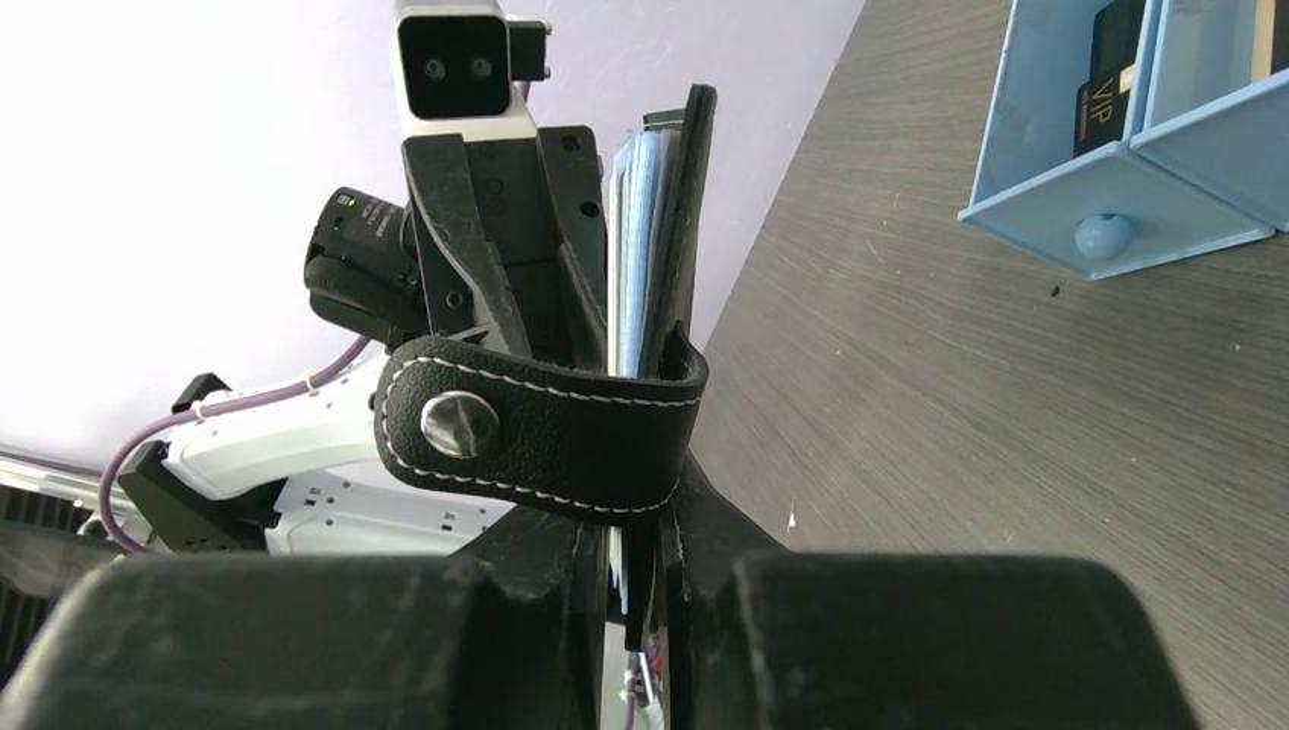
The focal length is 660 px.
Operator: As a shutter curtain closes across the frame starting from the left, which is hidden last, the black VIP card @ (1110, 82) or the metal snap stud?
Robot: the black VIP card
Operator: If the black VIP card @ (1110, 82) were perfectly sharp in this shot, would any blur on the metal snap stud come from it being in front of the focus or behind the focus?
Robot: in front of the focus
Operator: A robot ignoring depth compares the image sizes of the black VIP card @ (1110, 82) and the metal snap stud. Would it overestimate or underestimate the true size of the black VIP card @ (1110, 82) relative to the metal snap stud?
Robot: underestimate
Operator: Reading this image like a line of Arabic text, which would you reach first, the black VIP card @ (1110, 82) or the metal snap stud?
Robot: the black VIP card
